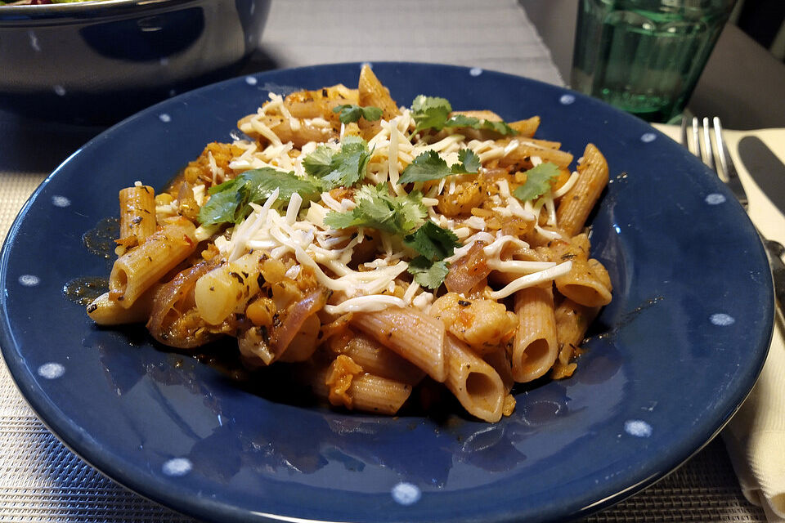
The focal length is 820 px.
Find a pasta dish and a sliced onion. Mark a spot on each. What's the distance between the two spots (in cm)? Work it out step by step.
Pasta dish: at (370, 250), depth ~ 29.6 cm
Sliced onion: at (179, 311), depth ~ 27.8 cm
Gap across the image ~ 6.7 cm
Depth gap = 29.6 - 27.8 = 1.8 cm
Straight-line distance = sqrt(gap across the image**2 + depth gap**2) = sqrt(6.7**2 + 1.8**2) = 6.9 cm
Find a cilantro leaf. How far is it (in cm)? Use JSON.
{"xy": [251, 192], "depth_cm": 30.5}
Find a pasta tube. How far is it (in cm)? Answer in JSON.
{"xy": [151, 261], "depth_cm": 27.8}
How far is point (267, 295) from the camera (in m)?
0.269
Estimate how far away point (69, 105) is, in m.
0.391
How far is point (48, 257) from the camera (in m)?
0.281
